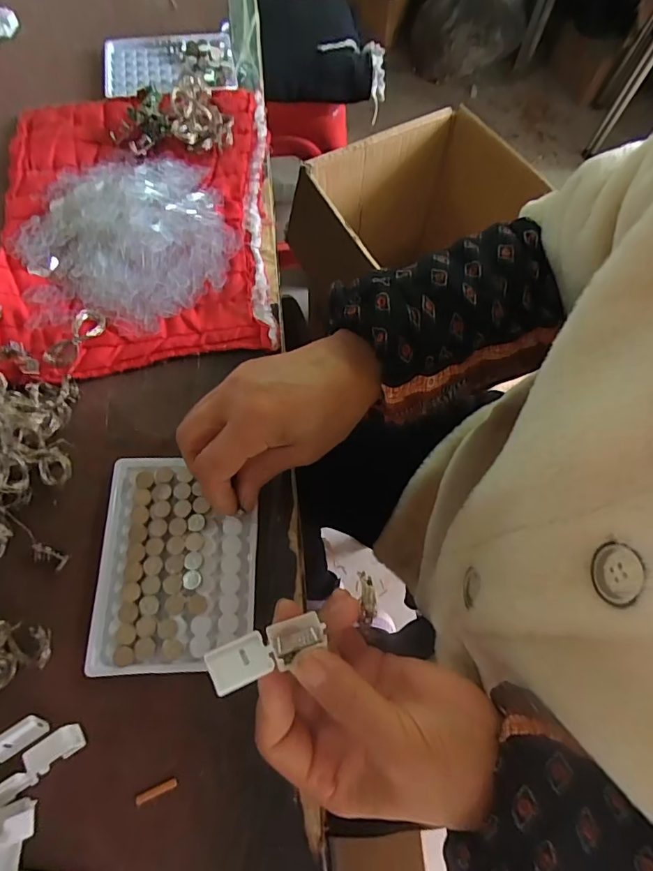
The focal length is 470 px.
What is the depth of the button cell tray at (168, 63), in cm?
49.3
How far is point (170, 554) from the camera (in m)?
0.288
